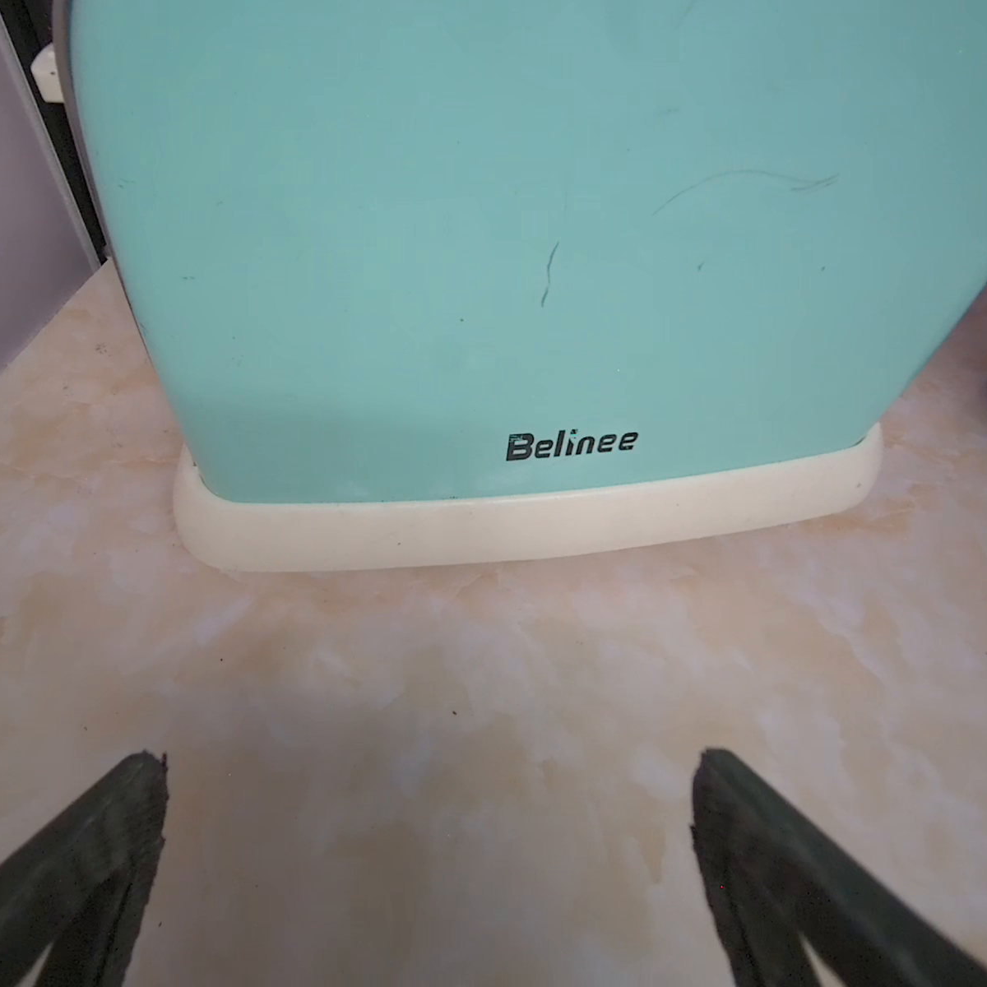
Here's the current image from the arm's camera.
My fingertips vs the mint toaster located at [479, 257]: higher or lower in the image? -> lower
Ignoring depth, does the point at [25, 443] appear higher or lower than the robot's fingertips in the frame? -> higher
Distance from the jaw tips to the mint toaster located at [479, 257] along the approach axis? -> roughly 0.077 metres
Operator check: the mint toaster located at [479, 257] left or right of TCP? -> right
